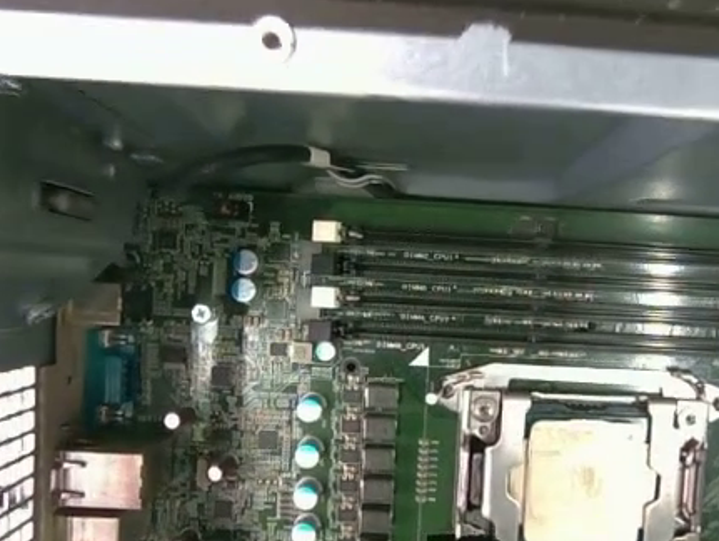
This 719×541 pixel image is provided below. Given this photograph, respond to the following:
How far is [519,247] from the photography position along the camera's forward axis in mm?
217

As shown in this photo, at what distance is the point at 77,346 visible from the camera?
208mm

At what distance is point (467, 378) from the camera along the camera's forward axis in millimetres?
217

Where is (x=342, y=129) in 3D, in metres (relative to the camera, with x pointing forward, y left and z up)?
(0.156, 0.004, 0.032)

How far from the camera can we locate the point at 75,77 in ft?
0.244

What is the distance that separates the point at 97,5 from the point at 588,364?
0.186 m

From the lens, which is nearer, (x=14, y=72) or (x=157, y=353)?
(x=14, y=72)

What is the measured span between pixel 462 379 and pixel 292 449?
2.43 inches

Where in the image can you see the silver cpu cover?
(479,471)

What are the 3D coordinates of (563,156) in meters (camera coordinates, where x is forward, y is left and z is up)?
(0.158, -0.049, 0.028)

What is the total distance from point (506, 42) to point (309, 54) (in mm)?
21

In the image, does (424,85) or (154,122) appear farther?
(154,122)

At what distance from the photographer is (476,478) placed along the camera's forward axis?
21.4 centimetres

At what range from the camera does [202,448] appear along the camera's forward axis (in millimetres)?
223

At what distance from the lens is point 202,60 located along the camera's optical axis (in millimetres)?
73

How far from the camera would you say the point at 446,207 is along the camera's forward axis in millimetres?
217

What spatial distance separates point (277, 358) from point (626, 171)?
0.124 metres

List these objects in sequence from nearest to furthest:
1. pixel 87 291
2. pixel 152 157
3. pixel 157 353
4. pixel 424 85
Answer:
pixel 424 85
pixel 152 157
pixel 87 291
pixel 157 353
